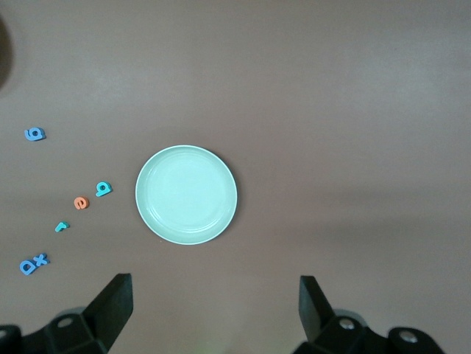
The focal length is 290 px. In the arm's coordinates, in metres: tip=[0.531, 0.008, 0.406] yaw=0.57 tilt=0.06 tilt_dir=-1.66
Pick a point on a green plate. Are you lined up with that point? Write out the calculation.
Green plate: pixel (187, 194)
Spot straight below the gripper: (236, 175)
Offset right in the image ≈ -0.100 m
Offset up in the image ≈ -0.038 m
Image right, in the arm's axes = (cos(yaw), sin(yaw)) = (cos(0.57), sin(0.57)) = (0.842, 0.540)
Image up, in the arm's axes = (-sin(yaw), cos(yaw)) = (-0.540, 0.842)
Move = offset right * image right + offset up * image up = -0.100 * (0.842, 0.540) + (-0.038) * (-0.540, 0.842) = (-0.064, -0.086) m
Goal = tip + move = (0.531, 0.008) + (-0.064, -0.086) = (0.467, -0.078) m
Length of the move = sqrt((-0.064)^2 + (-0.086)^2) = 0.107 m
Lined up (within 0.02 m)? 0.107 >= 0.02, so no
